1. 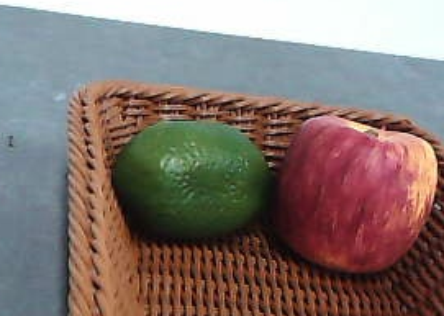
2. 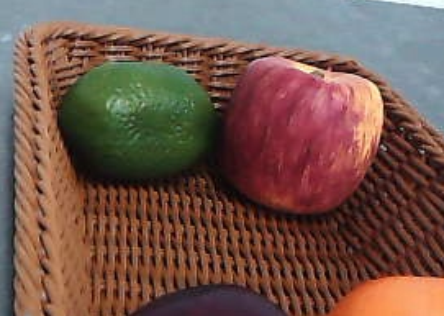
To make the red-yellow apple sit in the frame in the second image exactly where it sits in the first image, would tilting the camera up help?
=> Yes
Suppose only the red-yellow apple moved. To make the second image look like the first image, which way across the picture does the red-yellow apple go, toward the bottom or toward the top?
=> Toward the bottom
